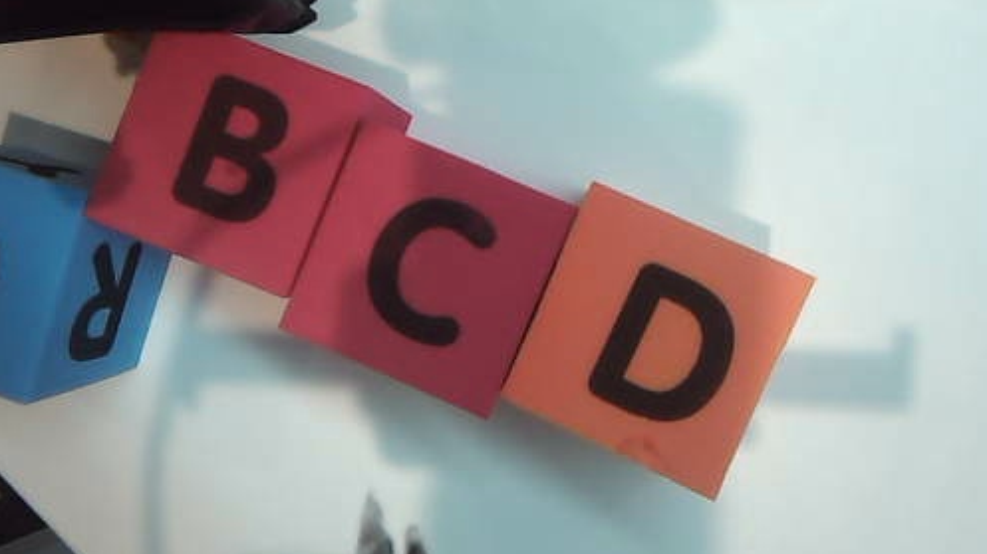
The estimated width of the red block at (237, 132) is 50 millimeters.
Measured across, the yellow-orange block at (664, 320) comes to 49 millimeters.
